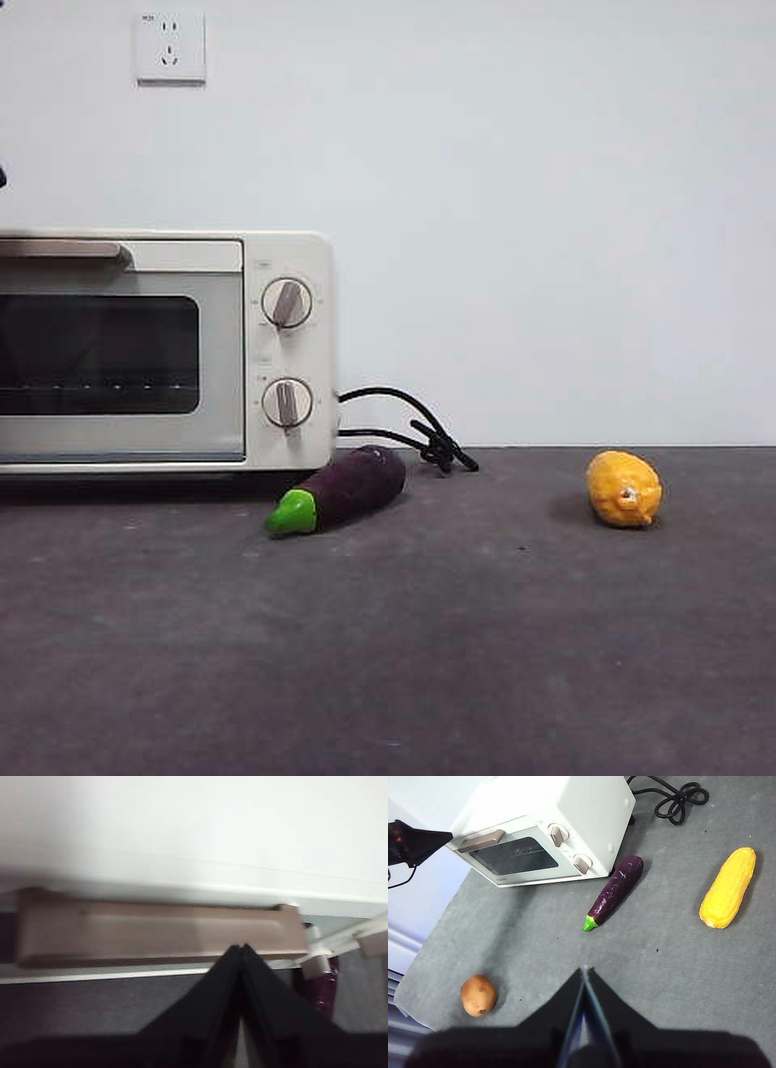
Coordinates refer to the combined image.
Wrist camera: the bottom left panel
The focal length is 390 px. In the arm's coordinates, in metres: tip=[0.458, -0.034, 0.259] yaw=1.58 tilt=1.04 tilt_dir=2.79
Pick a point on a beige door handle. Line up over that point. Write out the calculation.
Beige door handle: at (156, 934)
Going straight down, the gripper lands at: (192, 1002)
Error right in the picture ≈ -0.015 m
Error up in the picture ≈ 0.029 m
Picture right, in the arm's axes = (cos(yaw), sin(yaw)) = (cos(1.58), sin(1.58)) = (-0.009, 1.000)
Picture up, in the arm's axes = (-sin(yaw), cos(yaw)) = (-1.000, -0.009)
Move = error right × picture right + error up × picture up = -0.015 × (-0.009, 1.000) + 0.029 × (-1.000, -0.009) = (-0.029, -0.015) m
New position = tip + move = (0.458, -0.034) + (-0.029, -0.015) = (0.429, -0.049) m
Distance to move = √((-0.029)² + (-0.015)²) = 0.033 m
Lined up to begin with (within 0.02 m)? 0.033 ≥ 0.02, so no
